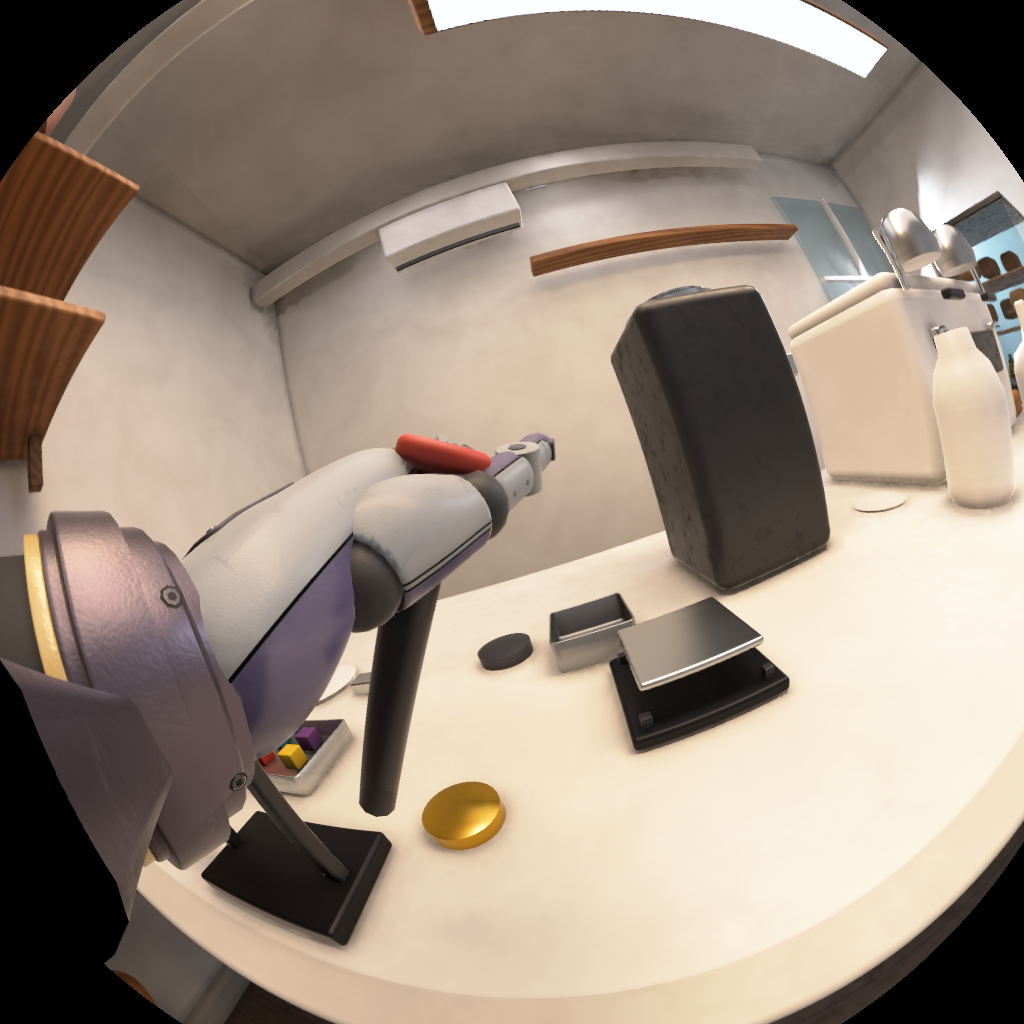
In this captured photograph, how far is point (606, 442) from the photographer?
1.981 meters

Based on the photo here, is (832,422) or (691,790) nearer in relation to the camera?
(691,790)

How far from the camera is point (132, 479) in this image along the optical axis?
88.8 centimetres

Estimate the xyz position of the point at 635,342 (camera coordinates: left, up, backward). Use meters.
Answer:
(-0.216, 0.297, -0.572)

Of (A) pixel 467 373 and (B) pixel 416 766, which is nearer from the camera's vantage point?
(B) pixel 416 766

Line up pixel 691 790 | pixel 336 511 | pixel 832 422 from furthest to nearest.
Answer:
pixel 832 422, pixel 691 790, pixel 336 511

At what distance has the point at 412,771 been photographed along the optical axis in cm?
35.9

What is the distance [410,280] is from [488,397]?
0.995 metres

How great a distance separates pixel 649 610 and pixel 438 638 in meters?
0.496

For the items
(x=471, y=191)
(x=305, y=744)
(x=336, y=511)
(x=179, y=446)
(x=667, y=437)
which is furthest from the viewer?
(x=471, y=191)

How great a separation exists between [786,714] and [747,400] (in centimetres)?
47.3

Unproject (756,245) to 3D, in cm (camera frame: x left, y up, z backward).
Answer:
(-175.0, 190.8, -171.8)

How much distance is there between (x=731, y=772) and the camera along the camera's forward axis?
0.219 m

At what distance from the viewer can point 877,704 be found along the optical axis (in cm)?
18.1

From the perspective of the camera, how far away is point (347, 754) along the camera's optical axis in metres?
0.415

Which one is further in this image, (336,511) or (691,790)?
(691,790)

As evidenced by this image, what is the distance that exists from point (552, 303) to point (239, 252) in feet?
7.359

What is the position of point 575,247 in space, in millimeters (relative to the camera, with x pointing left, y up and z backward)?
(-351, 1461, -1643)

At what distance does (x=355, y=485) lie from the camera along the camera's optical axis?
89 millimetres

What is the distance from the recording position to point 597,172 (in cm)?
161.4

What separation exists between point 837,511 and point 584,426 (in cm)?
147.6

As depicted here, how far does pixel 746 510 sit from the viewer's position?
51.9cm

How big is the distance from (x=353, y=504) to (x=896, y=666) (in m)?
0.473
